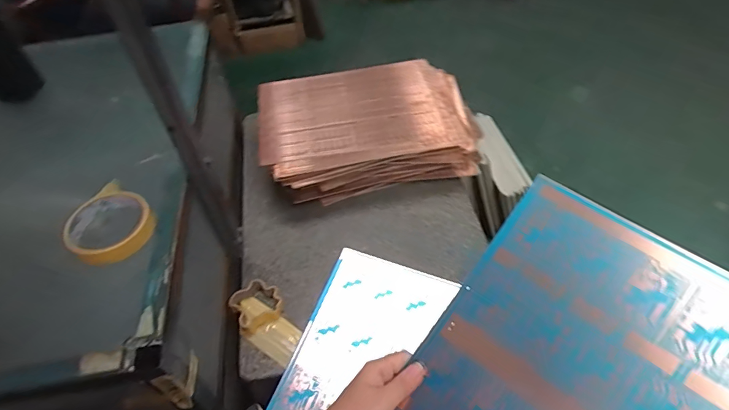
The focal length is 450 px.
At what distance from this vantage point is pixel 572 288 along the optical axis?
43.5 cm

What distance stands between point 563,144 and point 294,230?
1242 millimetres

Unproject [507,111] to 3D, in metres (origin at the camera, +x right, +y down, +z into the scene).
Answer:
(0.546, -0.358, 1.707)

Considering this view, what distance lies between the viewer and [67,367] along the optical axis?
0.40m

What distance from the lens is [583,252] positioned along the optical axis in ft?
1.44

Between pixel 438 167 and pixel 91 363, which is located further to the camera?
pixel 438 167

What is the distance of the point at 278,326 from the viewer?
2.208ft

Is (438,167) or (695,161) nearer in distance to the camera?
(438,167)

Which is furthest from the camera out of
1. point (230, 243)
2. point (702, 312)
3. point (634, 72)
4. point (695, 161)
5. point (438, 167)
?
point (634, 72)

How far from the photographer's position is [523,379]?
0.43 metres

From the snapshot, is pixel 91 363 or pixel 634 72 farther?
pixel 634 72

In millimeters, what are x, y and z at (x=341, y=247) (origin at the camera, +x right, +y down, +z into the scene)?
(-39, 72, 755)

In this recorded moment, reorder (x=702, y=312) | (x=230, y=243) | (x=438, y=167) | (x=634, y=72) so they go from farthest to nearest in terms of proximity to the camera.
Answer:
(x=634, y=72) > (x=438, y=167) > (x=230, y=243) > (x=702, y=312)

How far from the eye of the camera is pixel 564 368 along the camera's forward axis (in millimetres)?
419

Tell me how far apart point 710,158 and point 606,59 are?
0.50 meters

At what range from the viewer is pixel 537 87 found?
1720 mm

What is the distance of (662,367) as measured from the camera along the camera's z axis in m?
0.39

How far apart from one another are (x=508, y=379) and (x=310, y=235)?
16.86 inches

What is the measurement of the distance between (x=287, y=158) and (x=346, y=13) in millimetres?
1473

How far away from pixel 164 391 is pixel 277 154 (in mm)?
423

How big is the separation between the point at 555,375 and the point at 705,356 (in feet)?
0.40

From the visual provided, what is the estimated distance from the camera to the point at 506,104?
5.641 ft

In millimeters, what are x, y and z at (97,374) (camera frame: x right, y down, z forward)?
(-238, 151, 398)
